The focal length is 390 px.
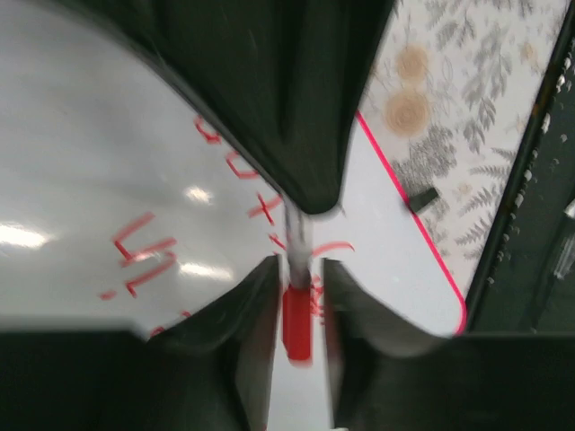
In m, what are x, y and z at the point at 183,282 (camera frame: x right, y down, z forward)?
(-0.064, 0.042, 0.242)

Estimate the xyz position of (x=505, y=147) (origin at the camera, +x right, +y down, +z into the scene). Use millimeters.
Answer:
(204, -63, 352)

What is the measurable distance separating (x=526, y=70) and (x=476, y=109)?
0.051 meters

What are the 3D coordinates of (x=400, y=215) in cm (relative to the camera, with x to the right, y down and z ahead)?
(9.9, 0.0, 33.7)

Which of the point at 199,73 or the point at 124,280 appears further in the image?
the point at 124,280

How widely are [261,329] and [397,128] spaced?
0.941 ft

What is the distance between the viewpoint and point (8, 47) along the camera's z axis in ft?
0.685

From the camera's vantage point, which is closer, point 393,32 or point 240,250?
point 240,250

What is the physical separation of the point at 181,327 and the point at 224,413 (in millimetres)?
24

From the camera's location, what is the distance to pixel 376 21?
101 millimetres

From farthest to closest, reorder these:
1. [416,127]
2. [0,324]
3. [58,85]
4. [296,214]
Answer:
[416,127] → [58,85] → [0,324] → [296,214]

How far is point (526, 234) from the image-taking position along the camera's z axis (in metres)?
0.375

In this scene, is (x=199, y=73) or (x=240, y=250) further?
(x=240, y=250)

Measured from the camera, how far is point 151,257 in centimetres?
23.5

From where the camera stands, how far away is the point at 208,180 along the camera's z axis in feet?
0.843

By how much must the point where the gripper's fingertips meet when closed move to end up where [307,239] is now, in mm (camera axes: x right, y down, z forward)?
(4, -12, -8)

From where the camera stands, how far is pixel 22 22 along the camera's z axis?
0.213 meters

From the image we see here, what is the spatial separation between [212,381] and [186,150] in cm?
21.2

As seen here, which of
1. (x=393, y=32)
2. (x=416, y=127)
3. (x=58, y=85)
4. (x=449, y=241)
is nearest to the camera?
(x=58, y=85)

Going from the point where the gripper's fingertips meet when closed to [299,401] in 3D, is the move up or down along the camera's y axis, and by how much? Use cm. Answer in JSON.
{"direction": "down", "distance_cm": 11.3}

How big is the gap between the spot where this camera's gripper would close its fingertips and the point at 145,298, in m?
0.123

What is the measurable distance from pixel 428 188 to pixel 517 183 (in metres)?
0.100

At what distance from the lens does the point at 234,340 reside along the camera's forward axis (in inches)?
2.89

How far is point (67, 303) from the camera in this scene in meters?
0.211

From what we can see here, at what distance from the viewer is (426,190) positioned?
1.101 ft

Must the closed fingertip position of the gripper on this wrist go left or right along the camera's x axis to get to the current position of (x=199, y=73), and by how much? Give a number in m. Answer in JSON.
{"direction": "left", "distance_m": 0.025}

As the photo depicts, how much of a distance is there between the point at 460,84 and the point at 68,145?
0.311m
